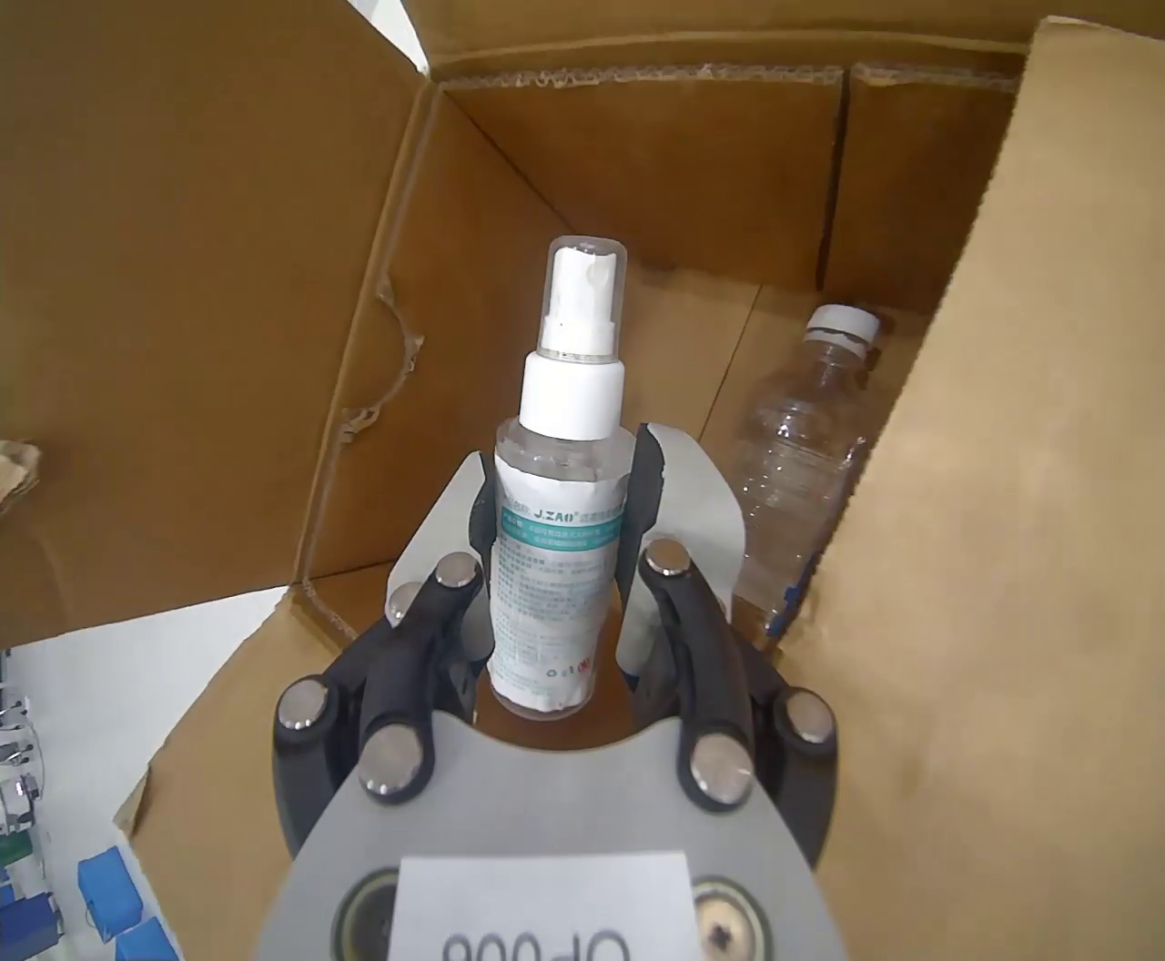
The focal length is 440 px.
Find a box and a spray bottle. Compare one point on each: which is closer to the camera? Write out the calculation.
Box: at (273, 248), depth ≈ 14.9 cm
Spray bottle: at (564, 455), depth ≈ 11.2 cm
Depths: 11.2 < 14.9
Closer: spray bottle
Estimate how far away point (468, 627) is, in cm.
8.3
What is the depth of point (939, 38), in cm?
8.4
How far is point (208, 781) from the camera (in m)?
0.17
